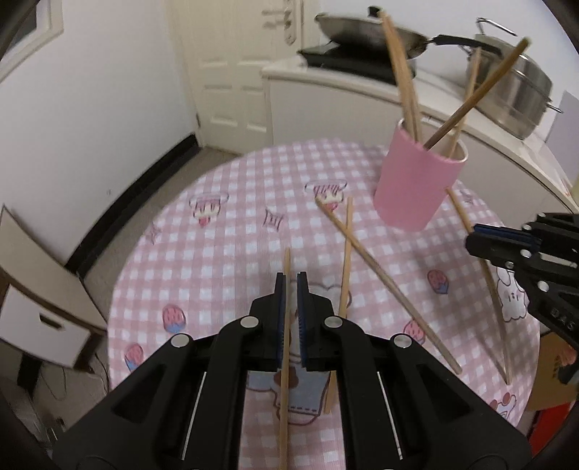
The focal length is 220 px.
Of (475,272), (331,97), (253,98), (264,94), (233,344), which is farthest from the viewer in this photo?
(253,98)

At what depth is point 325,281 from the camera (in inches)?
8.19

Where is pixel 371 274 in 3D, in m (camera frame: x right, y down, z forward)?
(0.081, 0.051, 0.210)

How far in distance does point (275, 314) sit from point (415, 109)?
233 mm

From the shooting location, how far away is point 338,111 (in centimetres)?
44.9

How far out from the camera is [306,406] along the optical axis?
0.137 metres

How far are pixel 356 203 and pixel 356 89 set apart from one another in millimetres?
285

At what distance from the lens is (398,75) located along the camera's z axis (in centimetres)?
17.6

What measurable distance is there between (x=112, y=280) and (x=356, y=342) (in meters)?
1.361

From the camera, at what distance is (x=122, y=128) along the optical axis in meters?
0.981

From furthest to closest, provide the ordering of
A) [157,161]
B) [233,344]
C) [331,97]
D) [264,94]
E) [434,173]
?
[157,161] > [264,94] > [331,97] > [434,173] > [233,344]

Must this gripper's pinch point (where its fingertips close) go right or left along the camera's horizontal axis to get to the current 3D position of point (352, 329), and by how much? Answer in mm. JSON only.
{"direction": "right", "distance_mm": 23}

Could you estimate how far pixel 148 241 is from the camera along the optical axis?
23.7 centimetres

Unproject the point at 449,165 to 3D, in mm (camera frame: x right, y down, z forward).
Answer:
(140, -50, 157)

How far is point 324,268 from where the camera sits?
0.217 metres

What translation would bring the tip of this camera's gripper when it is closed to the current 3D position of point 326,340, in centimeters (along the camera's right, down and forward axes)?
(1.3, 0.9, -5.6)

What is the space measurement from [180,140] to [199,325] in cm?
164.6

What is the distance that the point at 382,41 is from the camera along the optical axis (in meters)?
0.360

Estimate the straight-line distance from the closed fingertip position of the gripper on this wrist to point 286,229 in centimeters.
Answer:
11.8

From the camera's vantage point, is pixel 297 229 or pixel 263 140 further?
pixel 263 140

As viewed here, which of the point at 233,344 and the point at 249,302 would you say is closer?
the point at 233,344

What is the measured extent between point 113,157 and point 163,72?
2.069ft

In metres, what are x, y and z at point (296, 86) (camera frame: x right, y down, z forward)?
(0.013, -0.313, 0.447)

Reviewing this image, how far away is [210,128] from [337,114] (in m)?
1.269

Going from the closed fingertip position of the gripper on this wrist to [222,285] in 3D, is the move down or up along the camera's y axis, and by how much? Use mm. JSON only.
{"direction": "down", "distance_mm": 27}

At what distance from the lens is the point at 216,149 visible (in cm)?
156.7
